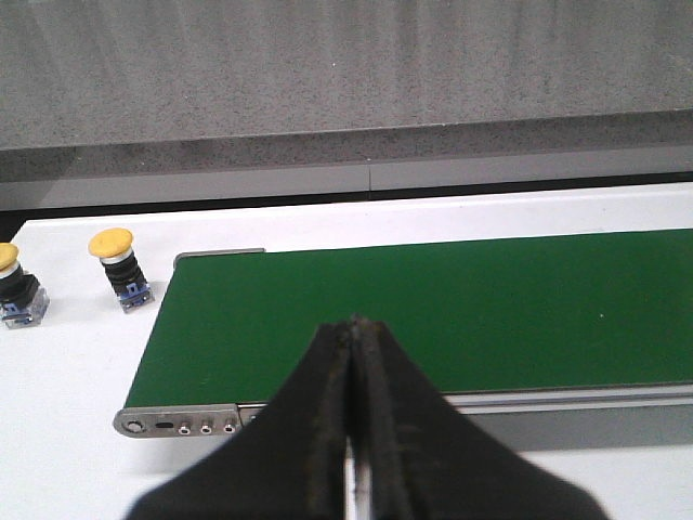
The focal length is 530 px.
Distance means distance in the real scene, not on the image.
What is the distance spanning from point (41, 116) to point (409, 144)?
1.439 ft

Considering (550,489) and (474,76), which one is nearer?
(550,489)

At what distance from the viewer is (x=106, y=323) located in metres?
0.498

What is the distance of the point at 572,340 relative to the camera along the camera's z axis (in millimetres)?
362

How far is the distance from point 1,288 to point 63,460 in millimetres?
173

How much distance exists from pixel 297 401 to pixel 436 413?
0.84 inches

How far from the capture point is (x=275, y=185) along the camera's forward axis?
2.039 feet

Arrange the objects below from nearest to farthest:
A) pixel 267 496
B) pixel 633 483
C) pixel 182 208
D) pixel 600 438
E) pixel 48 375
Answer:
pixel 267 496
pixel 633 483
pixel 600 438
pixel 48 375
pixel 182 208

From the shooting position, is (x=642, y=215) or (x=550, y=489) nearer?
(x=550, y=489)

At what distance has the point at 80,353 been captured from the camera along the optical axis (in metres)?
0.469

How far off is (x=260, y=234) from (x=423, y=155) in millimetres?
202

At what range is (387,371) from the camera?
91mm

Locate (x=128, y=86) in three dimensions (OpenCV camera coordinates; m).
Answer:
(-0.285, -0.195, 0.697)

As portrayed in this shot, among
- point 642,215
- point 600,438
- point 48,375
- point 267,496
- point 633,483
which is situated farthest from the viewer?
point 642,215

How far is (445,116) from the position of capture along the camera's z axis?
575mm

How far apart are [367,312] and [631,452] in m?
0.205

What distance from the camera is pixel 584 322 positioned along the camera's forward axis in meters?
0.373

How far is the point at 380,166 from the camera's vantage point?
0.603 m

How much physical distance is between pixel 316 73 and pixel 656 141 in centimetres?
40.5

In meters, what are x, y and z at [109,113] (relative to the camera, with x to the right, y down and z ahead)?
(-0.282, -0.146, 0.635)

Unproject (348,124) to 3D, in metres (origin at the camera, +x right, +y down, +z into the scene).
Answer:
(0.001, -0.122, 0.577)

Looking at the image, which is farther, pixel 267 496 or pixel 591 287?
pixel 591 287

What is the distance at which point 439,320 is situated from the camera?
1.259ft
